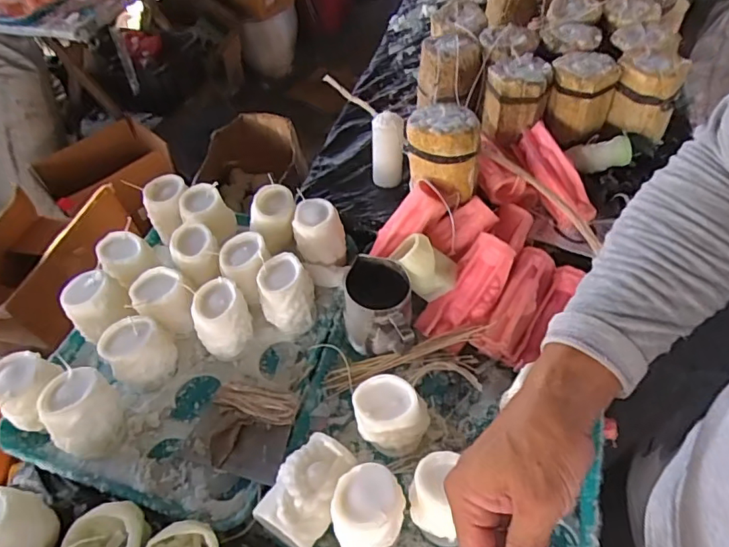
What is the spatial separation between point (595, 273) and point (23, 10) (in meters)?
1.635

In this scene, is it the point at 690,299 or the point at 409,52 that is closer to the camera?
the point at 690,299

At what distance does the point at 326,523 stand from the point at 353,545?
4.3 centimetres

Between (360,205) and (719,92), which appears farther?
(719,92)

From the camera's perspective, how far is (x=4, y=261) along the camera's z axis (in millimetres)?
1225

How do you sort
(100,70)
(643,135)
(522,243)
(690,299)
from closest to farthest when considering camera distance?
(690,299), (522,243), (643,135), (100,70)

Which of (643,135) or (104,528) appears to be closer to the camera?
(104,528)

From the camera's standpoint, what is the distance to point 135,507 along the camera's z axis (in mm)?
535

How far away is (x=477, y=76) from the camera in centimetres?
78.6

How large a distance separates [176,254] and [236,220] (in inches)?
6.33

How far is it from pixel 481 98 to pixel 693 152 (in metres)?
0.468

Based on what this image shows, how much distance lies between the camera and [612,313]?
35.0 centimetres

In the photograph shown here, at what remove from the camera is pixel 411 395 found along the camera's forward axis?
0.537m

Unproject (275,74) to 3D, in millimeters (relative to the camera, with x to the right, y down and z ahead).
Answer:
(-404, -898, 2314)

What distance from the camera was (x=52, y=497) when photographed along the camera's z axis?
1.920 feet

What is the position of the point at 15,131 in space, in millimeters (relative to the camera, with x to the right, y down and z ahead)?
(-1067, -435, 1555)

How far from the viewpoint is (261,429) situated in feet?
1.981

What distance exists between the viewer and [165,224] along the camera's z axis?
0.759 m

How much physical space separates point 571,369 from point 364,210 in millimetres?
490

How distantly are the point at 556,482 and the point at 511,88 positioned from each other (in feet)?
1.919

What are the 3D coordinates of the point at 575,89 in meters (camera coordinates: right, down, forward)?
(0.297, -0.259, 0.731)

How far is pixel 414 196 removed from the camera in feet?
2.164

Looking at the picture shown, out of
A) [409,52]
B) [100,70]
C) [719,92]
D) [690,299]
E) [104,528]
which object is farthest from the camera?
[100,70]
